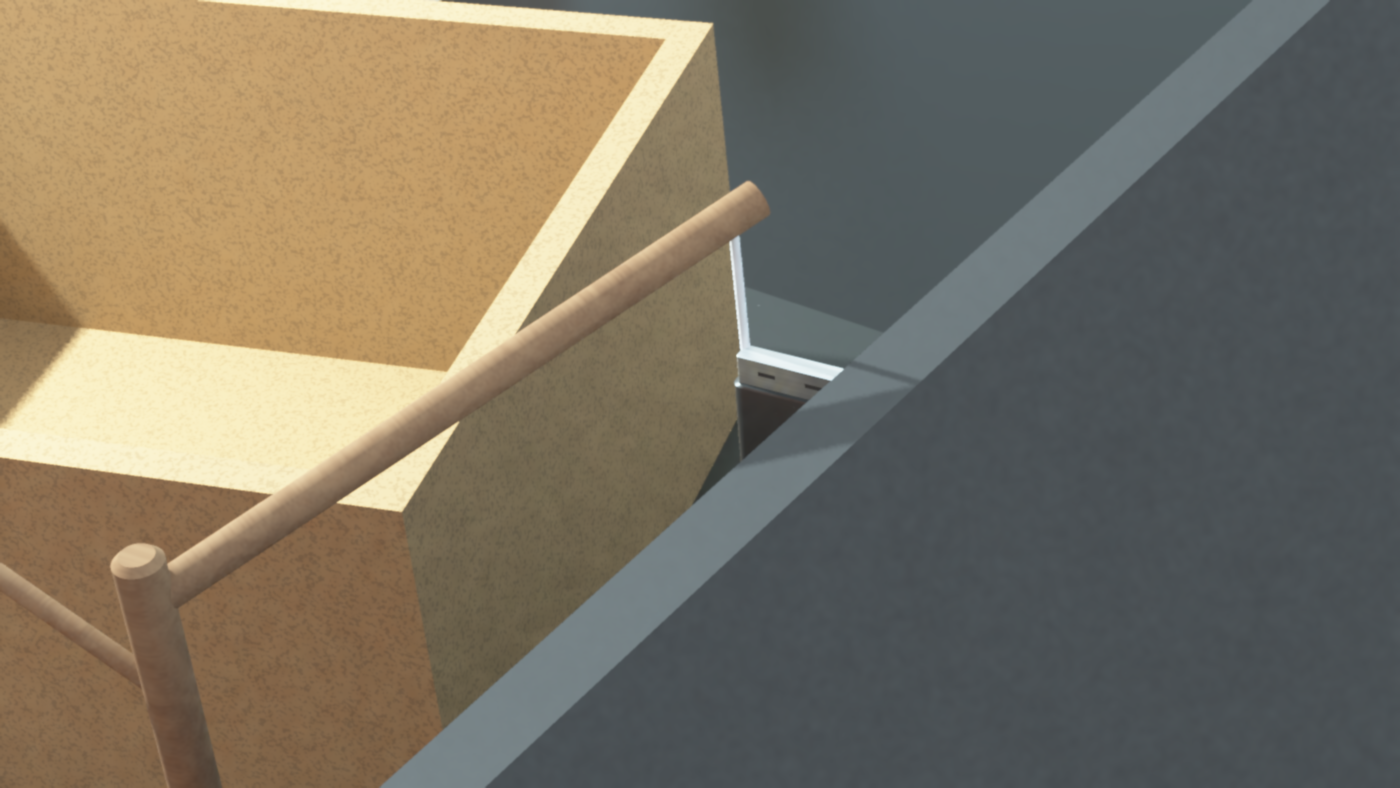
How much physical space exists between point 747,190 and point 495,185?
443 millimetres

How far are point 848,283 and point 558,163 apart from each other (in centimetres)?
137.6

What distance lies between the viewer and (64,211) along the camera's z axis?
1.29m

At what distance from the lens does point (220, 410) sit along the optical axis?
1.27 meters

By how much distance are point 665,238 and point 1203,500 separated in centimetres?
24.8

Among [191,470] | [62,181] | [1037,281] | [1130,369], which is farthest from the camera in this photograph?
[62,181]

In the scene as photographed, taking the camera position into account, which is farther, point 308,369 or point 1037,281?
point 308,369

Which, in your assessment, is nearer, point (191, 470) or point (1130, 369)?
point (1130, 369)

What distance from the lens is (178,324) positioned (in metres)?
1.31

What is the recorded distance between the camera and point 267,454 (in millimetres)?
1238

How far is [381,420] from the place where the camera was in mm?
1250

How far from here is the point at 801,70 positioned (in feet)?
9.35

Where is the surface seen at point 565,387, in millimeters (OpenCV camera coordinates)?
(-45, -2, 1043)

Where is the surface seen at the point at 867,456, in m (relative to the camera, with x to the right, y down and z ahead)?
(0.041, 0.015, 0.763)

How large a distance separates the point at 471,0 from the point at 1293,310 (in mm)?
2133

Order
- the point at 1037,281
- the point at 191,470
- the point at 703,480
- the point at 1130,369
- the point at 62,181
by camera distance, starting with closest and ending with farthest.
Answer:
the point at 1037,281, the point at 1130,369, the point at 191,470, the point at 703,480, the point at 62,181

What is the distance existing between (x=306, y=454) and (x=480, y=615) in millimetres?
263

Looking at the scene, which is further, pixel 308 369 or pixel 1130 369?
pixel 308 369

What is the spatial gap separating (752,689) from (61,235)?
0.63 metres

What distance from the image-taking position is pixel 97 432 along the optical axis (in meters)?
1.26

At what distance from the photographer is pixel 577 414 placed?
1.06m

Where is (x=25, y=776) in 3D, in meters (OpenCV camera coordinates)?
(-0.230, 0.131, 1.053)

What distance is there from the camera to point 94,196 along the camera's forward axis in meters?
1.28
